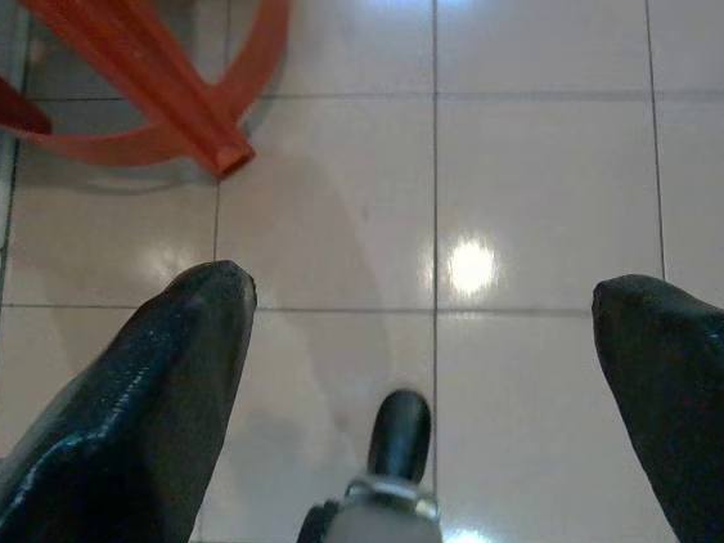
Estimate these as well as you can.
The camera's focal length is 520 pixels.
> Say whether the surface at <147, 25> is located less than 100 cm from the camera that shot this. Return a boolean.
true
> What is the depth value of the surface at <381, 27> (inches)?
The depth is 28.2 in.
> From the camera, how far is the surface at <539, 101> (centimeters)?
Roughly 69.6 cm from the viewpoint.
